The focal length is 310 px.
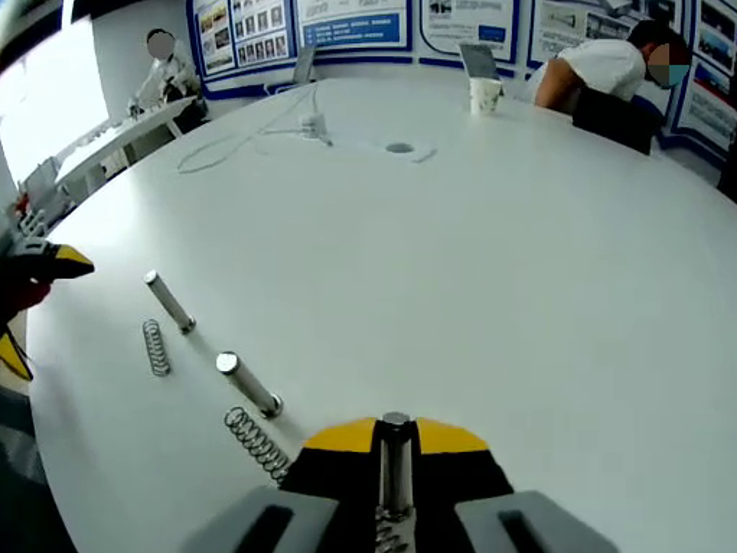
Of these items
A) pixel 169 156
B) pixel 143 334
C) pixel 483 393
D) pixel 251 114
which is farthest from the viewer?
pixel 251 114

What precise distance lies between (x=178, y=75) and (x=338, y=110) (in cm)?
230.9

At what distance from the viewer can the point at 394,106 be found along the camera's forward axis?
2.032 ft

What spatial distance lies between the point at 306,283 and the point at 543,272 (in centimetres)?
19.7

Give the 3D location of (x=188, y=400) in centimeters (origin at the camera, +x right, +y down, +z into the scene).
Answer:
(-12.6, 8.4, 17.1)

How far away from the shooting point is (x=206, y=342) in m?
0.204

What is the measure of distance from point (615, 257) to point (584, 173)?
211mm

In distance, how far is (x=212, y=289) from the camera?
24.4 cm

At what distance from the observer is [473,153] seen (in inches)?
15.78

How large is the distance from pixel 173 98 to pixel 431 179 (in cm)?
270.1

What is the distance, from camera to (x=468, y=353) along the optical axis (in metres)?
0.184

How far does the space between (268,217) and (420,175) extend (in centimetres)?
18.6

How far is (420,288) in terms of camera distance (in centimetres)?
22.7

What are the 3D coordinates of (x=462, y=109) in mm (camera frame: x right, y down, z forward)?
(205, -383, 594)

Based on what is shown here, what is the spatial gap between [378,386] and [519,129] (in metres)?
0.565

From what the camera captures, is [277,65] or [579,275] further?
[277,65]

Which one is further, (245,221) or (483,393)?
(245,221)

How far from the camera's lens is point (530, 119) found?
56.2 cm

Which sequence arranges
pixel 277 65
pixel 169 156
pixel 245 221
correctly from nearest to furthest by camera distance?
pixel 245 221 < pixel 169 156 < pixel 277 65

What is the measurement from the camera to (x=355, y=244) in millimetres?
268

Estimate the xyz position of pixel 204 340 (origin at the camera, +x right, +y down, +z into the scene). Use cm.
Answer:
(-12.7, 4.8, 20.6)

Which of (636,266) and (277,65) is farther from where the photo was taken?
(277,65)

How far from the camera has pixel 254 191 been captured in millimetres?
363
